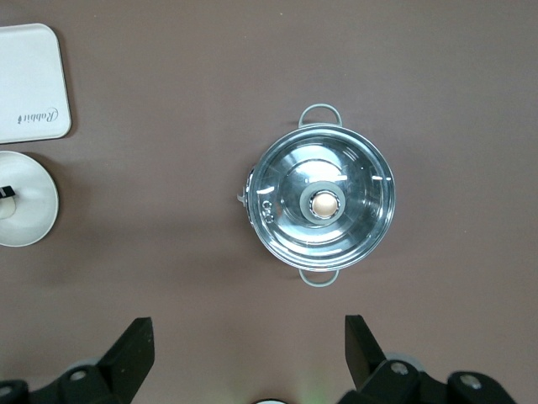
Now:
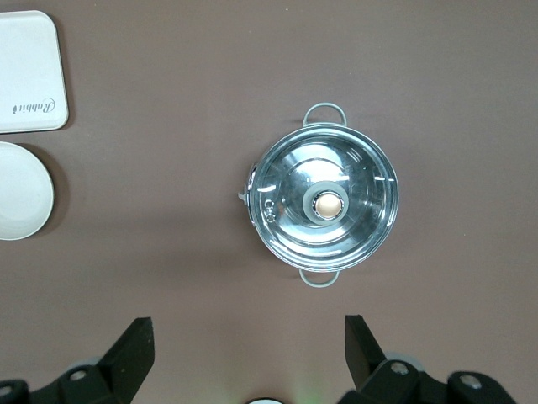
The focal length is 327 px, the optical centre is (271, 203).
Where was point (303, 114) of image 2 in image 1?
[298, 116]
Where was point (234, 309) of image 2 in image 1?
[237, 310]
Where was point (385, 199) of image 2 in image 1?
[382, 198]
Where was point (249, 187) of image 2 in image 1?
[247, 189]
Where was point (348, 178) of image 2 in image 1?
[346, 177]
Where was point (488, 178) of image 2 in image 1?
[487, 174]
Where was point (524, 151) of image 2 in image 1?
[522, 147]
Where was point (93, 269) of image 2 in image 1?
[98, 274]
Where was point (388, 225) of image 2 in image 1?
[386, 223]
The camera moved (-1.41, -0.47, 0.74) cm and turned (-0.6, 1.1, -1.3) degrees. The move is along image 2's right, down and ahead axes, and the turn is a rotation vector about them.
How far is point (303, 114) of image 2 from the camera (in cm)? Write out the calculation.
Match in image 1: (298, 116)
Lens distortion: small
With the camera's turn undone = (298, 116) rotated by (0.6, -1.1, 1.3) degrees = (294, 113)
Shift in x = 294 - 303 = -9 px, too small to triangulate
Estimated depth ≈ 63.5 cm
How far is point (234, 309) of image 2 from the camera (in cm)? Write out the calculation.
Match in image 1: (237, 310)
Lens distortion: small
With the camera's turn undone = (237, 310) rotated by (0.6, -1.1, 1.3) degrees = (228, 306)
Shift in x = 228 - 234 = -6 px, too small to triangulate
Estimated depth ≈ 69.5 cm
